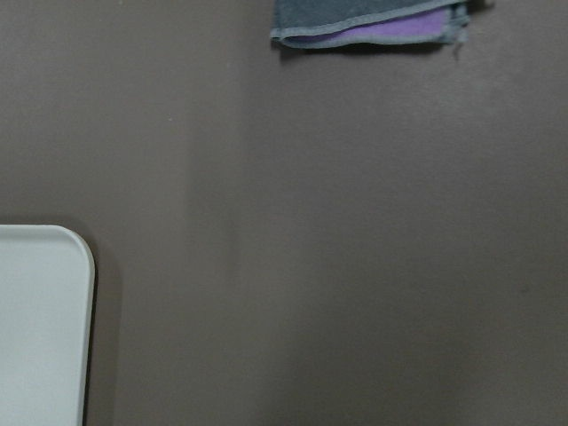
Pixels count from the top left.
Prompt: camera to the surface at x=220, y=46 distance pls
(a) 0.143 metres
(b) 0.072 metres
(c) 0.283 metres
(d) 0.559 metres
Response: (c)

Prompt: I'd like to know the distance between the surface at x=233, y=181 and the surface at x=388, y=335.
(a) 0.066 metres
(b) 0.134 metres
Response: (b)

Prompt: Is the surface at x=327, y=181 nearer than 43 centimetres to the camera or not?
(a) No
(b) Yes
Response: (b)

